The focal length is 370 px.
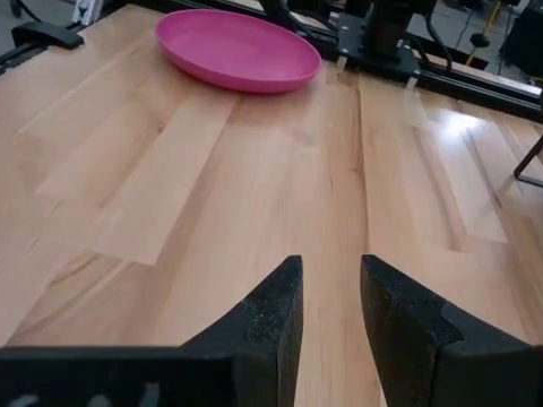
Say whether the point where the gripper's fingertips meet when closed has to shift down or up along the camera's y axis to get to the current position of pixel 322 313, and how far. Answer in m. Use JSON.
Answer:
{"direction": "down", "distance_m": 0.049}

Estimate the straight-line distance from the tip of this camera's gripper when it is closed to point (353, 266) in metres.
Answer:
0.155

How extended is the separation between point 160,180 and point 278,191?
0.091 metres

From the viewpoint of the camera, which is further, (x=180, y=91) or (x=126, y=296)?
(x=180, y=91)

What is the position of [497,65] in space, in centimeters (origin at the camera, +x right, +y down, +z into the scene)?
(216.3, -132.8, 332.9)

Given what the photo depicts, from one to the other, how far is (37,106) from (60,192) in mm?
109

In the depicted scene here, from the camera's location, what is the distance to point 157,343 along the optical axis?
19.4 centimetres

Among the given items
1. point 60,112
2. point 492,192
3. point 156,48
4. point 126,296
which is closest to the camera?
point 126,296

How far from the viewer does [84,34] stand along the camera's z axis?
429 mm

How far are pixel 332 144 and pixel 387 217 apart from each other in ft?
0.339

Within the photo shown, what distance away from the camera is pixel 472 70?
24.14 inches

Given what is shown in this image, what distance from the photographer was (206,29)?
1.575 ft

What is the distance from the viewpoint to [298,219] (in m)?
0.280

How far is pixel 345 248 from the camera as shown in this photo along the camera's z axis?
0.267 m

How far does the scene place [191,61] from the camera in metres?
0.382

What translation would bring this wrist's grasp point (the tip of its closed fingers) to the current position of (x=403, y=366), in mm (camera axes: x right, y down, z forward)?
(7, 14, -35)

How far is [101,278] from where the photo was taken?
0.702 ft

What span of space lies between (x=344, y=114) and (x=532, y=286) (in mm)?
254

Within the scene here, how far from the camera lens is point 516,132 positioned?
0.491m

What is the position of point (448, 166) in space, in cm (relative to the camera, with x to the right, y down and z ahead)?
(19.2, -4.0, 38.2)

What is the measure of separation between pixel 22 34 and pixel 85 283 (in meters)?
0.322

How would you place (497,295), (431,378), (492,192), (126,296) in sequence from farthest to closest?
(492,192) > (497,295) > (126,296) > (431,378)

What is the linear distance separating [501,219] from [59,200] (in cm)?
36.8

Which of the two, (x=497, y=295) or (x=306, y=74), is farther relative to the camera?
(x=306, y=74)

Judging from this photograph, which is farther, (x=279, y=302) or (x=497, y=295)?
(x=497, y=295)

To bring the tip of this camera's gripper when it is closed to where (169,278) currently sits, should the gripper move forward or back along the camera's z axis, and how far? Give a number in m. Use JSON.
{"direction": "forward", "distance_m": 0.114}

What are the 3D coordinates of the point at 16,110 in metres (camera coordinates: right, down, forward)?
(-0.202, -0.074, 0.308)
